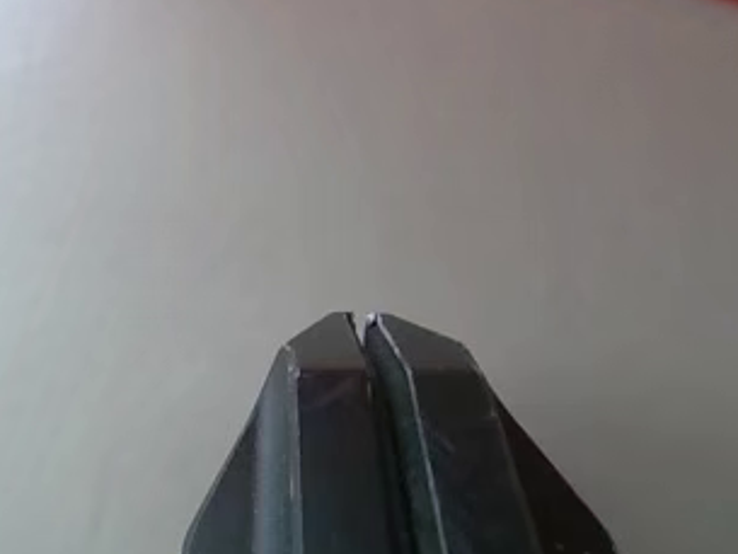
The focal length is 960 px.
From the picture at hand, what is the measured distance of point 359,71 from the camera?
6.21 inches

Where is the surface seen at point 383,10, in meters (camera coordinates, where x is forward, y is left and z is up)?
(0.168, -0.002, 0.046)

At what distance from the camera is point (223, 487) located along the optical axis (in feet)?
0.233

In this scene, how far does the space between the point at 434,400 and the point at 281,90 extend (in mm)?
93

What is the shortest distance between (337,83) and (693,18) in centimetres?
6.0

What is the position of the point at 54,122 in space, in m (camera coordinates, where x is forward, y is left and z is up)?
(0.150, 0.051, 0.025)

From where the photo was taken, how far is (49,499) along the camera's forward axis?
0.105 metres

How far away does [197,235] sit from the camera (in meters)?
0.132

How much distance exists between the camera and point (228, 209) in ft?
0.444

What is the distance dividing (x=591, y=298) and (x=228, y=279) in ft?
0.153

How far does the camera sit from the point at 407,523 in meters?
0.065

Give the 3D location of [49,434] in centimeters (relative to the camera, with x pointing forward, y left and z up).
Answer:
(11.1, 3.8, -1.9)

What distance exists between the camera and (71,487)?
10.6 cm

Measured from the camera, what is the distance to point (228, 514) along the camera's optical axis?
0.068 m

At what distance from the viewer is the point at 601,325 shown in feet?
0.391
